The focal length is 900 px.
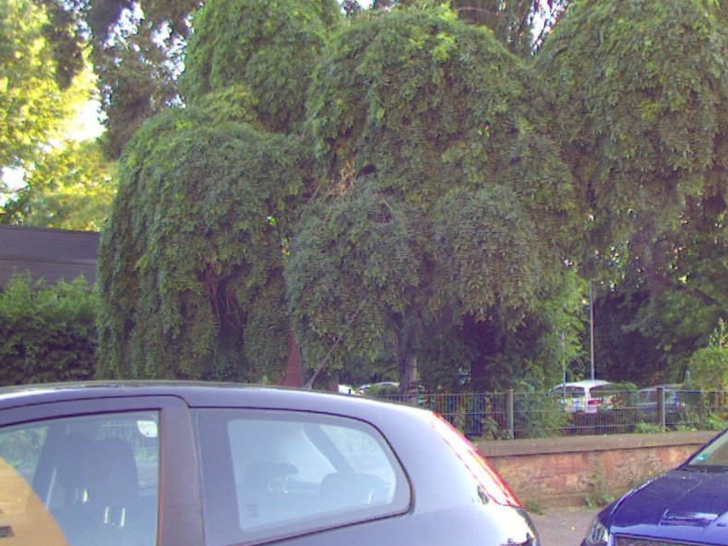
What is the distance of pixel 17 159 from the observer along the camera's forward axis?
4448cm

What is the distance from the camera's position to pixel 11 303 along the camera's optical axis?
45.1 ft

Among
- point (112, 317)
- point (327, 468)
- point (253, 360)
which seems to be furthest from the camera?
point (112, 317)

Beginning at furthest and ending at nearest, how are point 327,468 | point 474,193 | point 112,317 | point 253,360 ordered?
point 112,317 → point 253,360 → point 474,193 → point 327,468

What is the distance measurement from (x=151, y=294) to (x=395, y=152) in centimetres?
316

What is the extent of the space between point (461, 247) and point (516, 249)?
1.84ft

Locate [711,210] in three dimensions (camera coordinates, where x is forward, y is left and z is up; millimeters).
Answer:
(10809, -4105, 696)

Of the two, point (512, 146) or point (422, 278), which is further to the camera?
point (422, 278)

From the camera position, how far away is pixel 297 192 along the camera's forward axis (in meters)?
10.1

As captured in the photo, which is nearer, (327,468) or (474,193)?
(327,468)

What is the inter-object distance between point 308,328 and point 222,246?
1508mm

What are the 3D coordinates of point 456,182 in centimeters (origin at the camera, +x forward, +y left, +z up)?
(930, -93, 88)

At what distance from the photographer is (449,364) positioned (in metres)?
11.5

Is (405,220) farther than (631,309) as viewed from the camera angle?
No

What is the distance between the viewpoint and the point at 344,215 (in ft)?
30.2

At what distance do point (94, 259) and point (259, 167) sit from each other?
2425mm

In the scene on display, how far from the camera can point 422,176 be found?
9.55m

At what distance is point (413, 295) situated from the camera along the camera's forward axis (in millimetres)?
9358

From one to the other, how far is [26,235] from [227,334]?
18.2 metres

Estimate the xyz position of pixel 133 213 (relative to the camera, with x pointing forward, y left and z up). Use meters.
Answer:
(10.38, 2.64, 0.65)

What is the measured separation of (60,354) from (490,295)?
7942 millimetres

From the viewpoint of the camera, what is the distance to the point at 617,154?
30.4 ft

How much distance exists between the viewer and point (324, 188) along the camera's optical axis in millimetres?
10068
